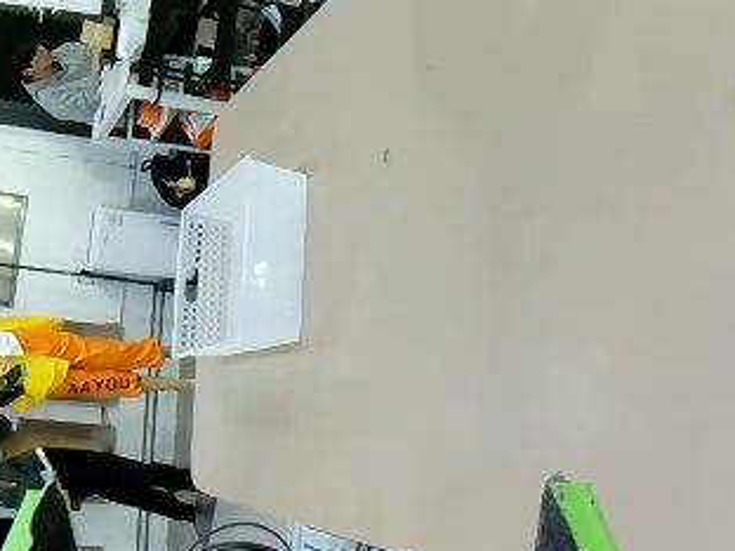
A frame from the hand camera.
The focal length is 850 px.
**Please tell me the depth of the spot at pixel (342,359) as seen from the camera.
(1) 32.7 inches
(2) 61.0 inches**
(1) 32.7 inches

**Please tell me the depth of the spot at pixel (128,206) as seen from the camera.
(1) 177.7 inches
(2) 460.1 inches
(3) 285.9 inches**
(1) 177.7 inches

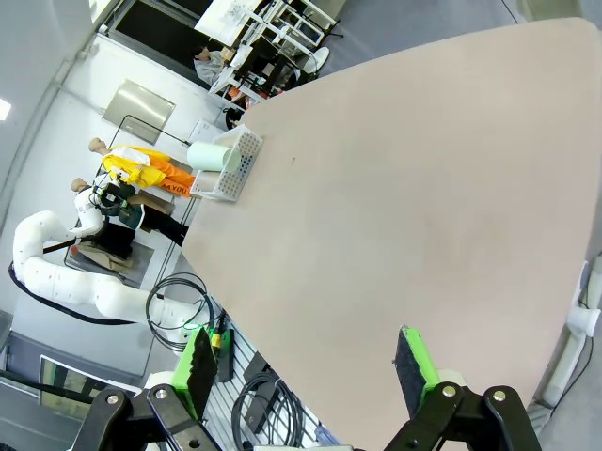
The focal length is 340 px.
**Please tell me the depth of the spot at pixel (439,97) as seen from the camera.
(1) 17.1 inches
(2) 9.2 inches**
(1) 17.1 inches

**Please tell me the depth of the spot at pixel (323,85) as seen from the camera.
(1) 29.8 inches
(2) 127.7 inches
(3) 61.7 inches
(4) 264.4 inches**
(1) 29.8 inches

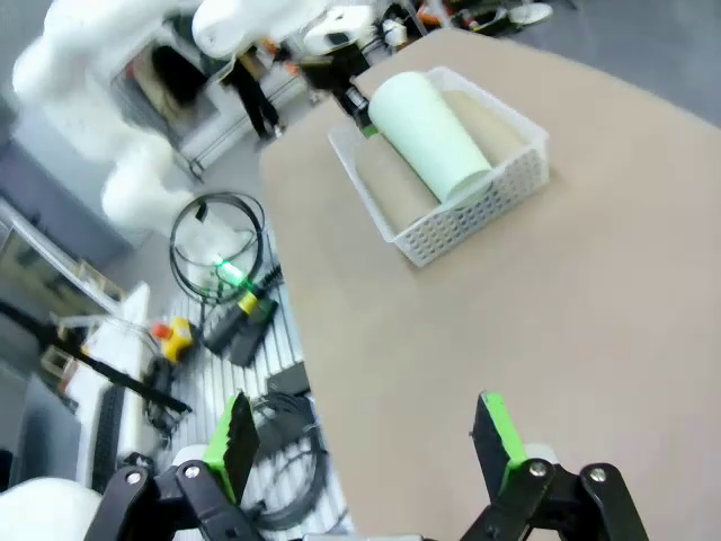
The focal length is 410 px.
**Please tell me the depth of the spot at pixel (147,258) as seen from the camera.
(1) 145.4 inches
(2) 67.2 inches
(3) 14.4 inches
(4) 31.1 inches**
(1) 145.4 inches

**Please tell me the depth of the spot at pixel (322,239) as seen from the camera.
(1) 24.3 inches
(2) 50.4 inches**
(1) 24.3 inches

